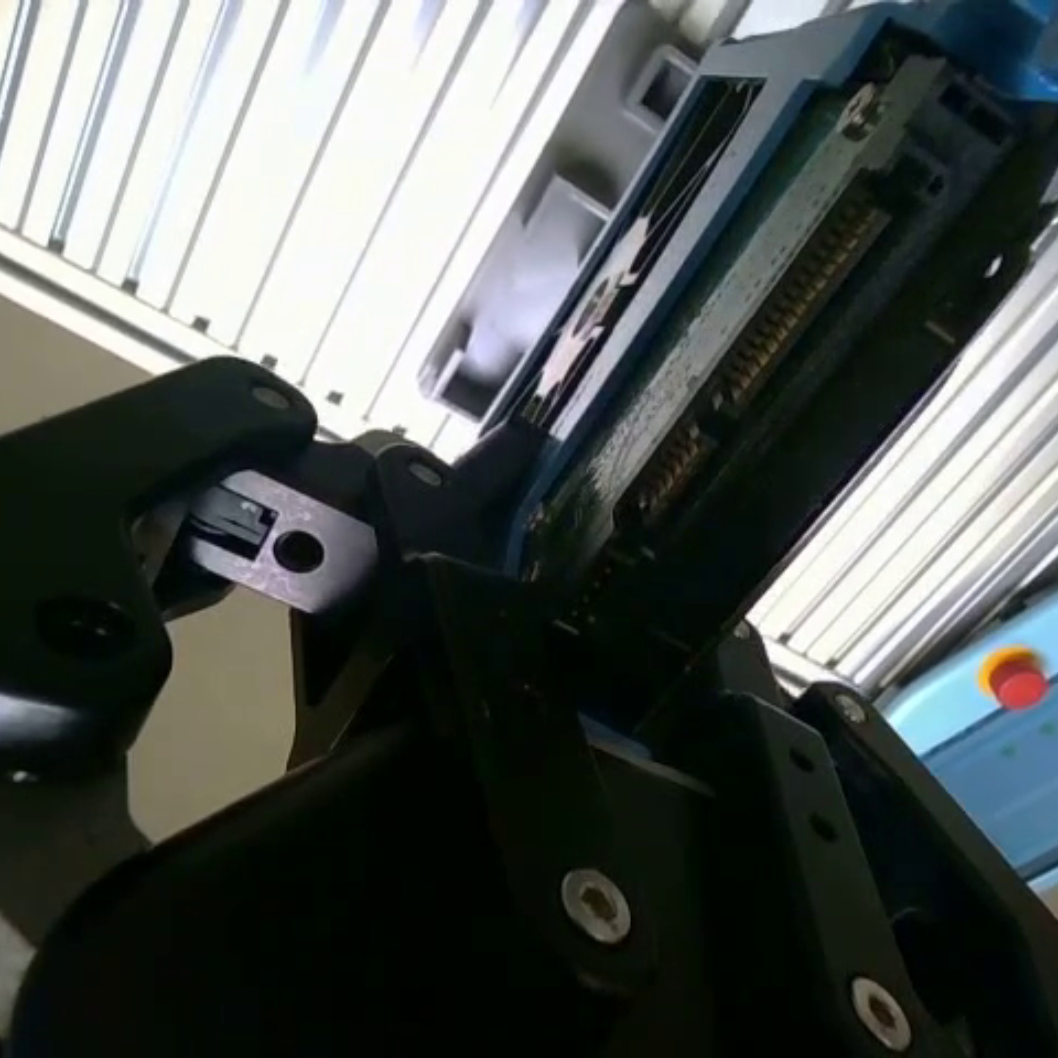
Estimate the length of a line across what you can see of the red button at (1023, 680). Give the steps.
True size ≈ 3.0 cm
Endpoints: (995, 698), (1040, 670)
Size in pixels = √((1040 - 995)² + (698 - 670)²) = 53 px
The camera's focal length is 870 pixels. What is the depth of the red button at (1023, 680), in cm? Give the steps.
Distance from the camera = focal length × true size / size in pixels = 870 × 3.0 / 53 = 49.2 cm
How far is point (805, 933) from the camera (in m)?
0.071
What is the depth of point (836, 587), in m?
0.544
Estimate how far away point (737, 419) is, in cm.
9.4
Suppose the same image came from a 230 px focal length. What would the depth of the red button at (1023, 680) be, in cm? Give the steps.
Distance from the camera = focal length × true size / size in pixels = 230 × 3.0 / 53 = 13.0 cm
